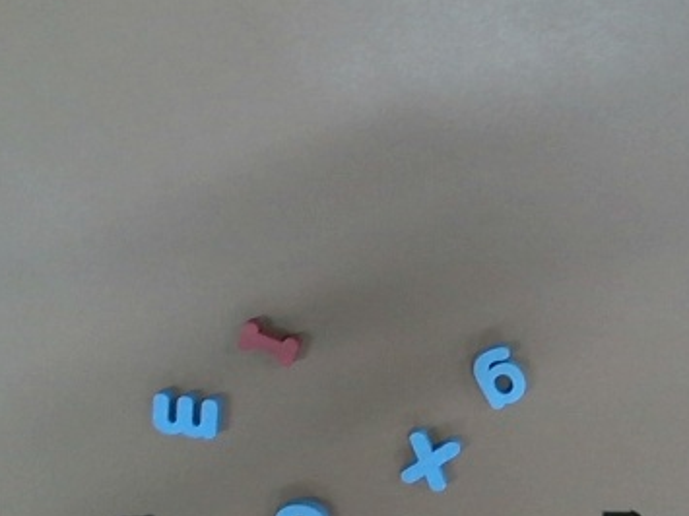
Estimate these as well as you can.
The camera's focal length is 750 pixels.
In camera coordinates, the surface at <208, 299> has a depth of 17 inches.
The surface at <426, 468> sits 16 inches from the camera.
The surface at <24, 270> sits 17 inches from the camera.
The surface at <208, 299> and the surface at <426, 468> sit about 6 inches from each other.
